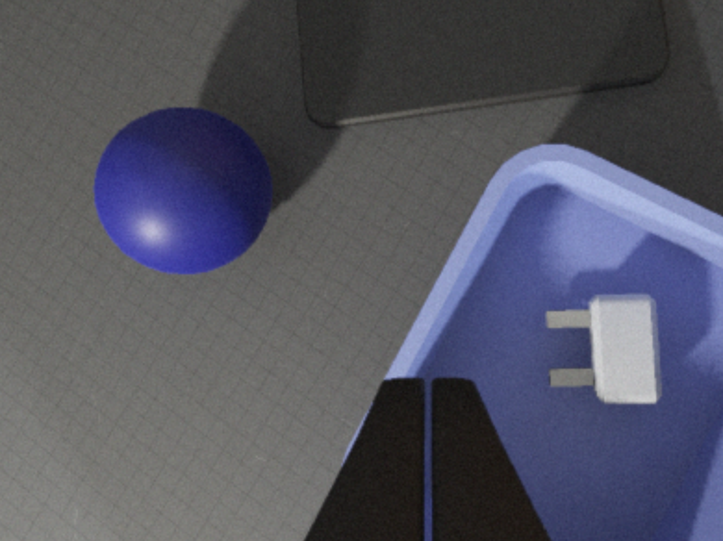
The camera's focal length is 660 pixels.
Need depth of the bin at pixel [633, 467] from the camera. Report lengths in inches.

9.9 in

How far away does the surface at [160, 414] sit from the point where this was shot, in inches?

12.2 in

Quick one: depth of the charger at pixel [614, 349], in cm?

23.5 cm

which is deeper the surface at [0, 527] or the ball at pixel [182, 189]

the surface at [0, 527]

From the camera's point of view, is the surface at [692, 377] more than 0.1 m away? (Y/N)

Y

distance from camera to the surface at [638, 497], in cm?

25.1 cm

